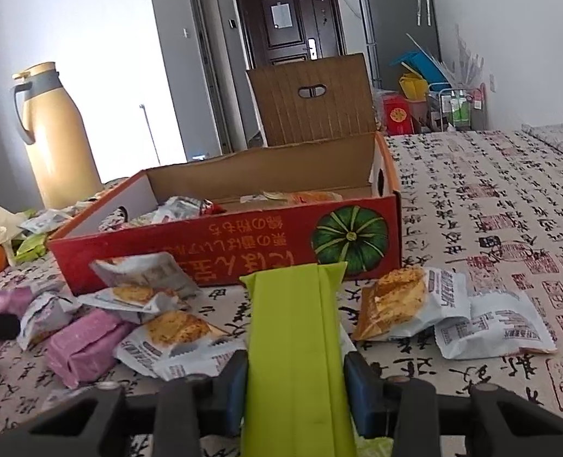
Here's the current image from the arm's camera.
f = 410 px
foreground pick, the spot at pixel (139,130) vs the spot at pixel (346,364): spot at pixel (346,364)
depth gap the spot at pixel (150,29) vs the spot at pixel (331,160) (m): 2.08
the spot at pixel (197,50) distance from viewpoint (m): 3.34
